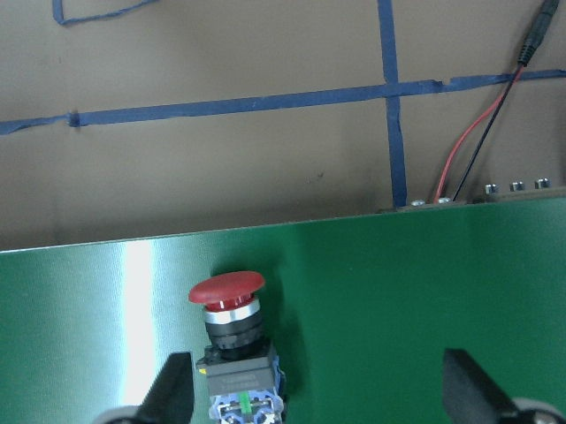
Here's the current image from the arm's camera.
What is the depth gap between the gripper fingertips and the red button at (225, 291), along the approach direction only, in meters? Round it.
0.05 m
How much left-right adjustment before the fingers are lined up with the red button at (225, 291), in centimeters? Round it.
left by 4 cm
